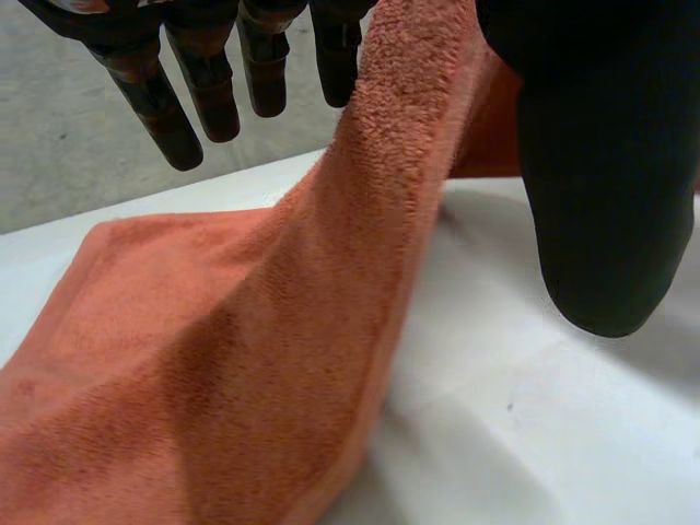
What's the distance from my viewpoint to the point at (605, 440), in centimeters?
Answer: 22.7 cm
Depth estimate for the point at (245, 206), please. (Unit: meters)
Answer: 0.528 m
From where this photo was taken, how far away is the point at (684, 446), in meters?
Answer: 0.218 m
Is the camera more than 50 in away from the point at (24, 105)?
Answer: Nope
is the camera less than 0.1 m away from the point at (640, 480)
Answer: Nope
